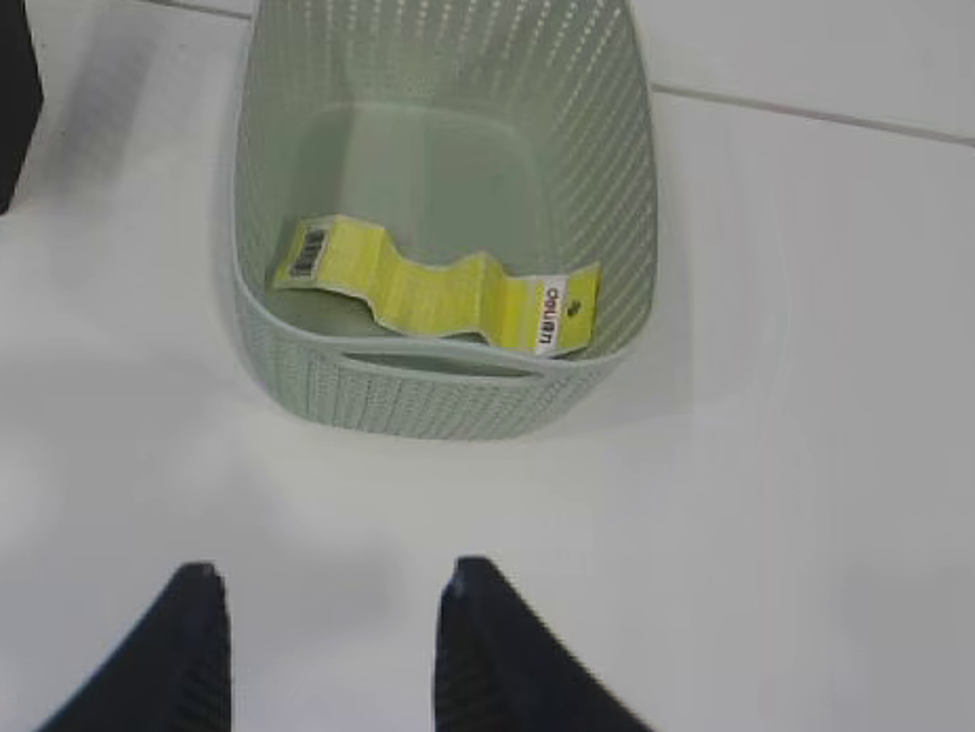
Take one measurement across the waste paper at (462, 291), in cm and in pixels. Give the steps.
True size ≈ 13.4 cm
Endpoints: (282, 258), (596, 317)
Size in the image = √((596 − 282)² + (317 − 258)²) = 319 px
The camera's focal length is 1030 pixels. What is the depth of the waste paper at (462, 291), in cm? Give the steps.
Depth = focal length × true size ÷ size in the image = 1030 × 13.4 ÷ 319 = 43.3 cm
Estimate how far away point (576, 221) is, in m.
0.452
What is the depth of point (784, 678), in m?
0.385
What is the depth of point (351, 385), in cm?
36.4
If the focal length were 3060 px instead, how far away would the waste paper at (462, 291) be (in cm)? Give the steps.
Depth = focal length × true size ÷ size in the image = 3060 × 13.4 ÷ 319 = 128.5 cm
